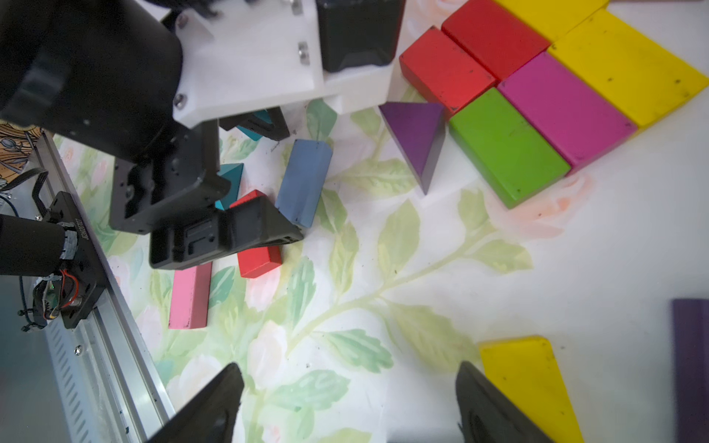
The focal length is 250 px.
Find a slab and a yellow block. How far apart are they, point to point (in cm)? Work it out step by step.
Slab: pixel (572, 116), depth ≈ 12.4 cm
Yellow block: pixel (518, 362), depth ≈ 11.5 cm
Difference in the image plane ≈ 11.6 cm
Depth difference = 12.4 - 11.5 = 0.9 cm
Straight-line distance = √(difference in the image plane² + depth difference²) = √(11.6² + 0.9²) = 11.6 cm
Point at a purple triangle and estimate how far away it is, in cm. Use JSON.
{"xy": [414, 120], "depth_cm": 14.1}
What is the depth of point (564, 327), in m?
0.12
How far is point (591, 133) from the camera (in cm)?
12.0
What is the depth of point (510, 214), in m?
0.14
